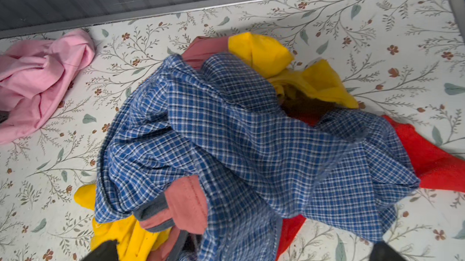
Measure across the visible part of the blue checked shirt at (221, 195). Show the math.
Physical size ~ 31.6 cm
Edge pixels: (96, 197), (407, 194)
Apparent size = sqrt((407 - 96)**2 + (197 - 194)**2) = 311 px
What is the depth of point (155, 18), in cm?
54.1
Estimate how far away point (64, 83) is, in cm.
50.2
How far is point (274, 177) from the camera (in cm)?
21.1
